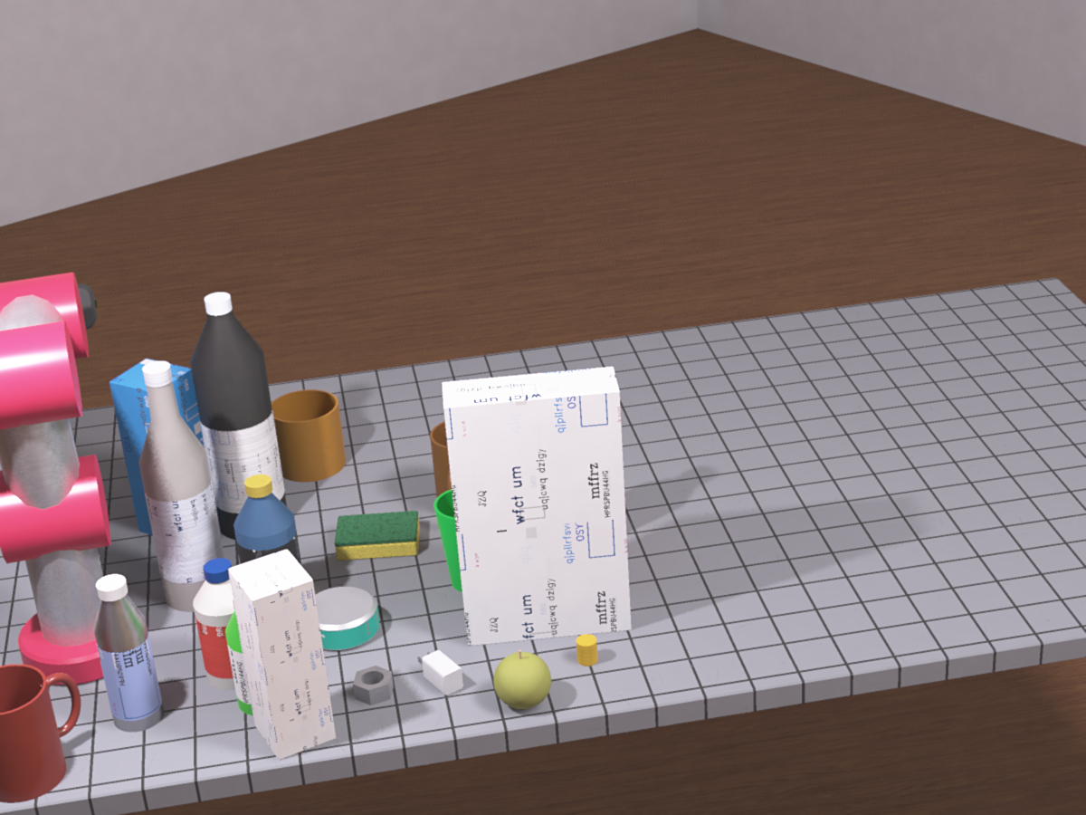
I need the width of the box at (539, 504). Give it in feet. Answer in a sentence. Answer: The box at (539, 504) is roughly 0.6 ft across.
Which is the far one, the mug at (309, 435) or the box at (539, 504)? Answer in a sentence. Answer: Of the mug at (309, 435) and the box at (539, 504), the more distant from the viewpoint is the mug.
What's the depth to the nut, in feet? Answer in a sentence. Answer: Along the camera's viewing axis, the nut is 6.4 ft out.
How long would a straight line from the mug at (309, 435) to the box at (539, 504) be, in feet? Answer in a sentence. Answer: Measured in 3D, the distance from the mug at (309, 435) to the box at (539, 504) is 1.6 ft.
